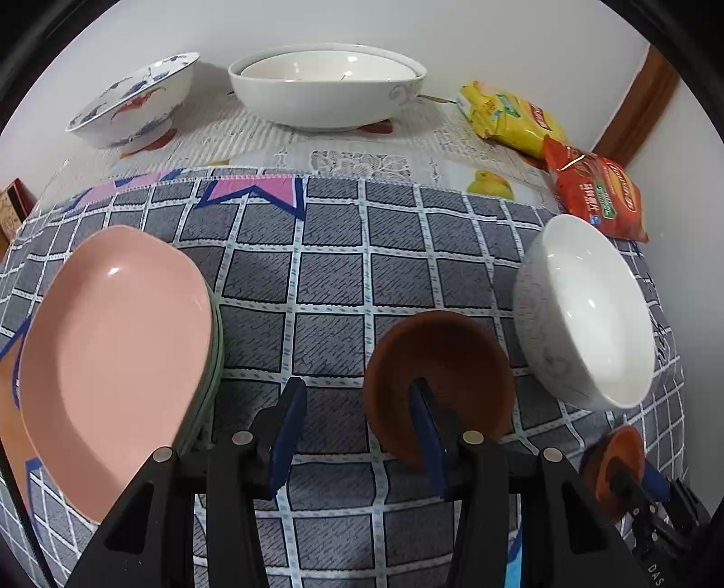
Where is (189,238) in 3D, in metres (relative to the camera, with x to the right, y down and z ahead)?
(-0.109, -0.050, 0.153)

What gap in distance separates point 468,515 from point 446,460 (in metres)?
0.021

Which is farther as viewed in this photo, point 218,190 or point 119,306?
point 218,190

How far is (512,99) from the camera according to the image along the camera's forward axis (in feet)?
0.760

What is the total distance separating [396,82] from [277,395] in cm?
23.4

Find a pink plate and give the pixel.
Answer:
[113, 353]

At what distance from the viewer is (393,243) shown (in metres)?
0.172

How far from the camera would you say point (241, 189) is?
0.570 feet

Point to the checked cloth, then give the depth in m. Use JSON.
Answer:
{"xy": [335, 253], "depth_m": 0.165}

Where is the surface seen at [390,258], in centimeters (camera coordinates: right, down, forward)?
(2.0, -3.4, 16.7)

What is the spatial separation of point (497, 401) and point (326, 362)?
0.087 metres

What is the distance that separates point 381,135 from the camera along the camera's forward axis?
0.231 m

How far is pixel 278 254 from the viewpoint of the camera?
16.0 centimetres

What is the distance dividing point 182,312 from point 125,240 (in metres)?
0.072

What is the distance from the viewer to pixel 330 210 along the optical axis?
0.176m

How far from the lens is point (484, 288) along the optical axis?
0.168m

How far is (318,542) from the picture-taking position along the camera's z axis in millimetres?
100

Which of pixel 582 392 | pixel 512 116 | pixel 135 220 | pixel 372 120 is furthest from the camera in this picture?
pixel 512 116

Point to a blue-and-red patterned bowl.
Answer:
[136,104]

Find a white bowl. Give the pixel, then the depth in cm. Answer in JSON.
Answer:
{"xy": [588, 312], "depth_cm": 15.0}

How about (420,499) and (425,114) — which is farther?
(425,114)
